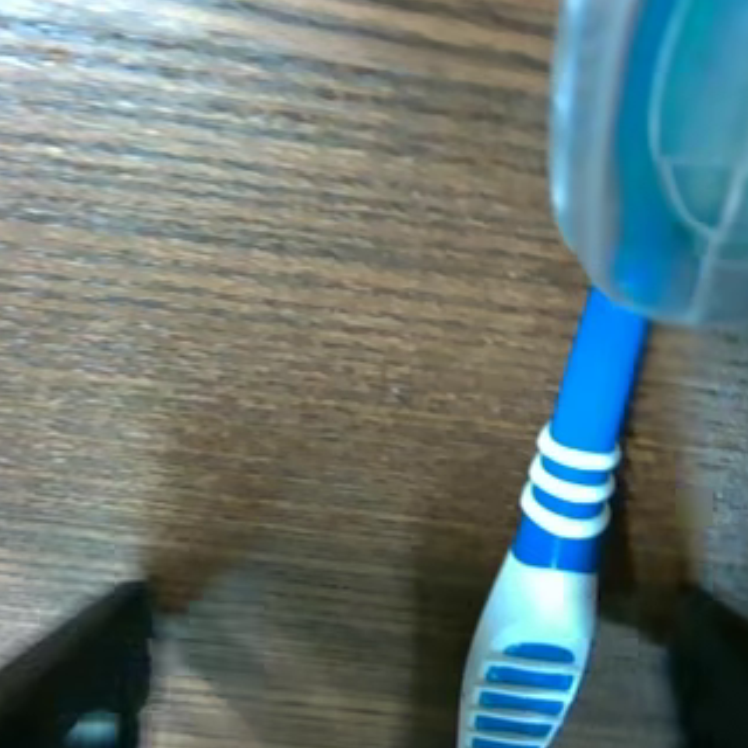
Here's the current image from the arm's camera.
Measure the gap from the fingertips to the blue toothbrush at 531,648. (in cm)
Estimated at 2.0 cm.

